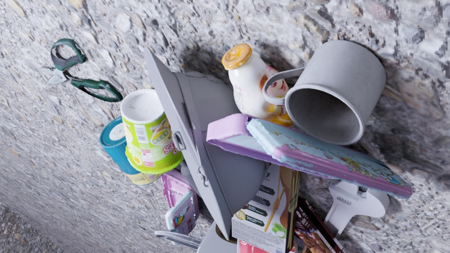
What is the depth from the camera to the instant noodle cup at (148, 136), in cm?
78.6
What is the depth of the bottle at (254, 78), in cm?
57.1
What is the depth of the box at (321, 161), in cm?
56.5
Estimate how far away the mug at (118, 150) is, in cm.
90.2
